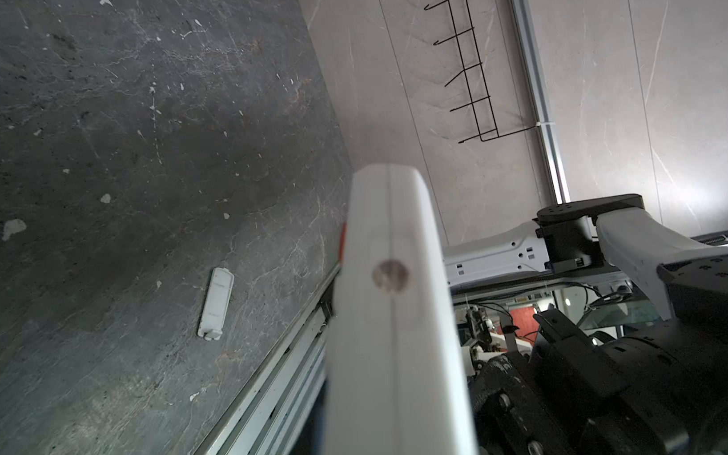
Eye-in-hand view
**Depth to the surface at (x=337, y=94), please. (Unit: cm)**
76.9 cm

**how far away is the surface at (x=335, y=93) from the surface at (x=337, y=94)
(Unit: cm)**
0.5 cm

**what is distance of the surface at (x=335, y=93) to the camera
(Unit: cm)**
76.9 cm

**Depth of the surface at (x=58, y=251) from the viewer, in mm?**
207 mm

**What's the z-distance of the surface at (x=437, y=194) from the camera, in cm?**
79.0 cm

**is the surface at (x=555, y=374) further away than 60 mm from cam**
yes

